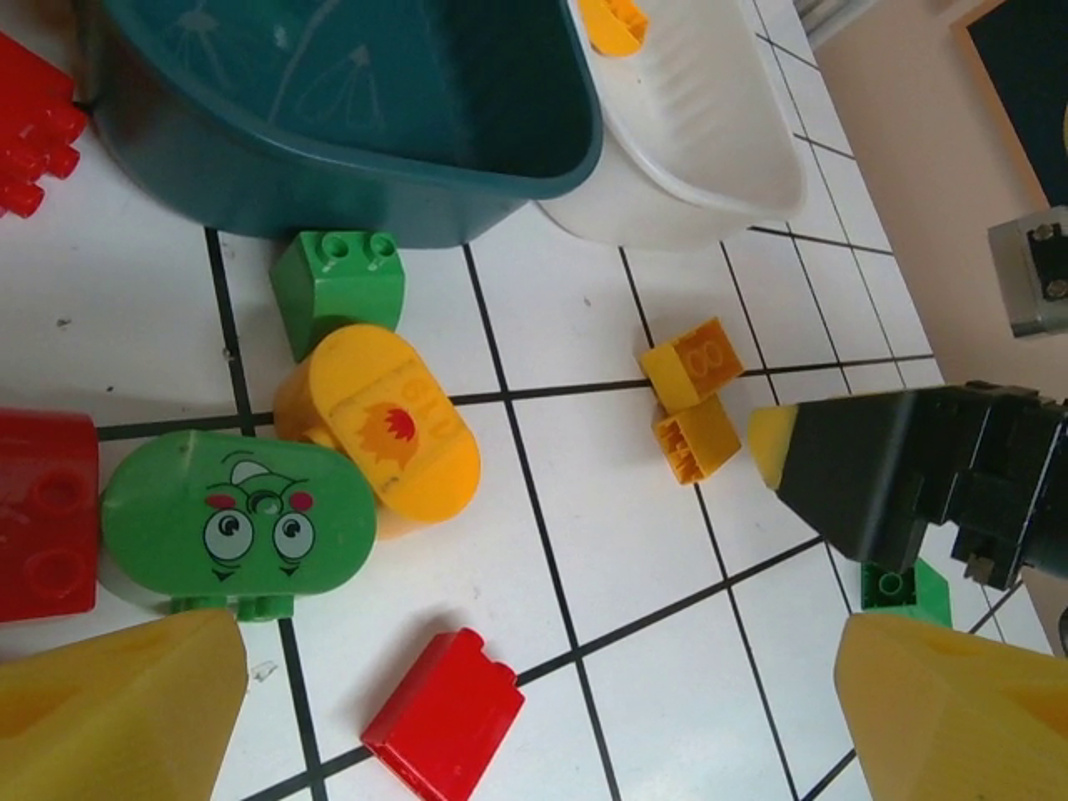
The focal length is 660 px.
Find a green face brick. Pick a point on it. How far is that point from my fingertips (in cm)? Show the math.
Where the fingertips would meet: at (540, 644), depth ≈ 9.4 cm
Green face brick: at (212, 518), depth ≈ 15.1 cm
Ahead = object depth - fingertip depth = 15.1 - 9.4 = 5.7 cm
Right of the fingertips ≈ -7.5 cm
Down from the fingertips ≈ -0.8 cm
Total distance = √(ahead² + right² + down²) = √(5.7² + (-7.5)² + (-0.8)²) = 9.5 cm
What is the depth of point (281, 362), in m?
0.207
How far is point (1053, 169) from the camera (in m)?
0.559
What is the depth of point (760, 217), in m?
0.309
